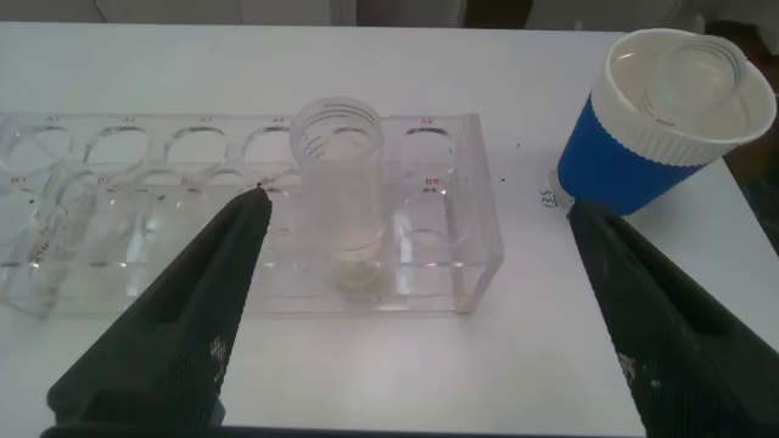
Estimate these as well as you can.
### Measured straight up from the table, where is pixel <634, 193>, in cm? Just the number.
3.9

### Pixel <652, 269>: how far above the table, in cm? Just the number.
13.2

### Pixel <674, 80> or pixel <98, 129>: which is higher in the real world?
pixel <674, 80>

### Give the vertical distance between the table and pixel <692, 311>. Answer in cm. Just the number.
13.7

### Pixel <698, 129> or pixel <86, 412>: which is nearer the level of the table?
pixel <698, 129>

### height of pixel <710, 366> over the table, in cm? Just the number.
14.4

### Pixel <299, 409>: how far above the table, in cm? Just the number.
0.0

